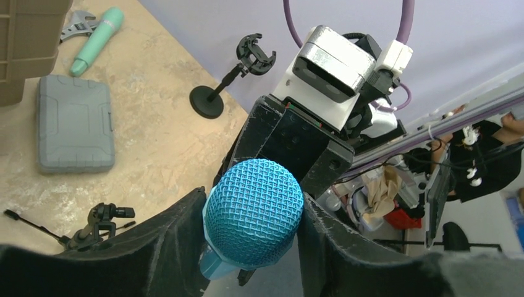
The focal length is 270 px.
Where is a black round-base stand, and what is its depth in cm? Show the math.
Position in the image: (208, 105)
Edge pixels: (193, 89), (219, 115)
Apparent size = sqrt((219 - 193)^2 + (115 - 89)^2) = 37 px
True size: about 10.7 cm
Distance = focal length * true size / apparent size = 270 * 10.7 / 37 = 78.1 cm
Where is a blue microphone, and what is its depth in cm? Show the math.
Position in the image: (251, 211)
Edge pixels: (249, 269), (256, 159)
Apparent size = sqrt((256 - 249)^2 + (269 - 159)^2) = 110 px
True size: about 4.9 cm
Distance = focal length * true size / apparent size = 270 * 4.9 / 110 = 12.0 cm
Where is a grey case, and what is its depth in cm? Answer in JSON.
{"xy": [75, 142], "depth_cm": 49.8}
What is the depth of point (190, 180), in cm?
67.1
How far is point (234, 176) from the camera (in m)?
0.12
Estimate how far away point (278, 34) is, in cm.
72.4
